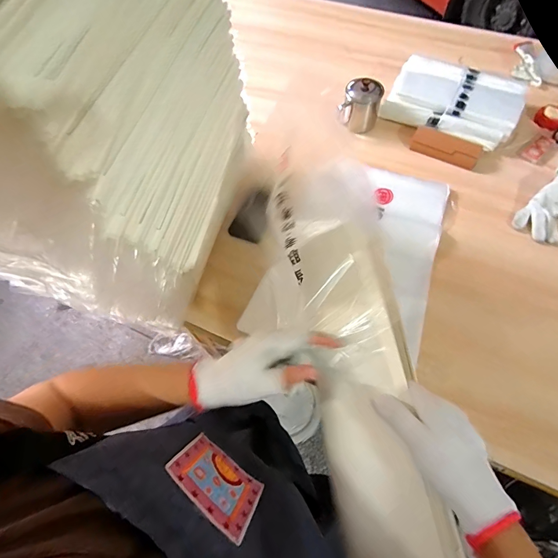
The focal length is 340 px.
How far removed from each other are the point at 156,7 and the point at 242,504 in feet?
1.580

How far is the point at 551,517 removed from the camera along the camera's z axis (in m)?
1.205

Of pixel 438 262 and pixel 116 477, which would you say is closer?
pixel 116 477

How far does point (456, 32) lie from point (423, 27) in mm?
98

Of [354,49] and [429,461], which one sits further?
[354,49]

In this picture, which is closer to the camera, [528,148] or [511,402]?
[511,402]

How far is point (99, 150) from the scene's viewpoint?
0.317 m

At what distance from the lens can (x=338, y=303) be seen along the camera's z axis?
40.2cm

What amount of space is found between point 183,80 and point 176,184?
126 millimetres

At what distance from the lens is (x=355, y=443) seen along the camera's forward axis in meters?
0.369

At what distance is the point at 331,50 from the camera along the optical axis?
100.9cm

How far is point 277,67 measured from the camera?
98.0 centimetres

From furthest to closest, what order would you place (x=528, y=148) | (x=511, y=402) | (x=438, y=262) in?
(x=528, y=148), (x=438, y=262), (x=511, y=402)

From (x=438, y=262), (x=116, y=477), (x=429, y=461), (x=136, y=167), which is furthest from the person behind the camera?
(x=438, y=262)

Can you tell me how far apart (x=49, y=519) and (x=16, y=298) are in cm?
181.2

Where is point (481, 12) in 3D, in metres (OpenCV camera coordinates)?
(1.147, -1.509, 1.918)

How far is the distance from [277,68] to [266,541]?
1078mm

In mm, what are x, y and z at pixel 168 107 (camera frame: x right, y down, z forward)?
(-132, -203, 403)

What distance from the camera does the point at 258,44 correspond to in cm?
100.4

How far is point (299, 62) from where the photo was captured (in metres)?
0.995

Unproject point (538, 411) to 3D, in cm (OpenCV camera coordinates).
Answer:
(41.6, 21.3, 54.5)

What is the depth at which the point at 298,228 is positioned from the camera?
0.456 metres

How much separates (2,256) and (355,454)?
0.434m
